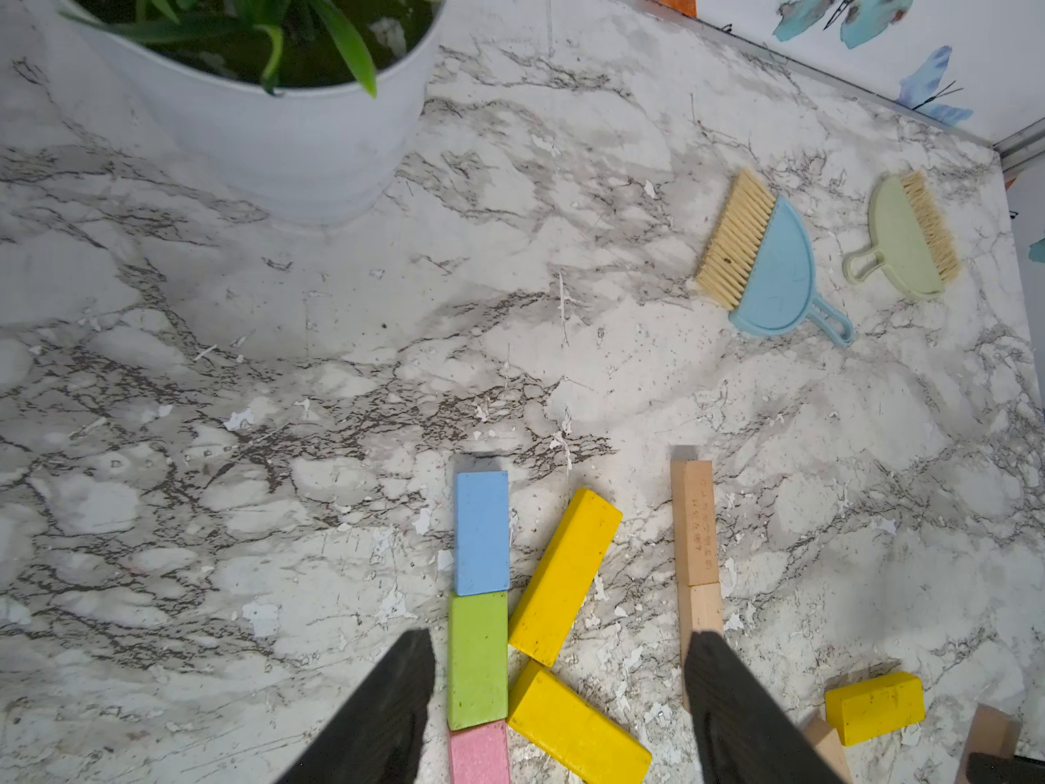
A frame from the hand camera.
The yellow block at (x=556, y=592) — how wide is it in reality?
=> 3 cm
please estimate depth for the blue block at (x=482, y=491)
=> 24 cm
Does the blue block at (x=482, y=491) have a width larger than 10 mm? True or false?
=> true
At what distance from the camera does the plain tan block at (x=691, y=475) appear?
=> 29 cm
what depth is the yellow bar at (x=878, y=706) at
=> 33 cm
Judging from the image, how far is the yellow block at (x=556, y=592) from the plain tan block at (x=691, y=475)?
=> 11 cm
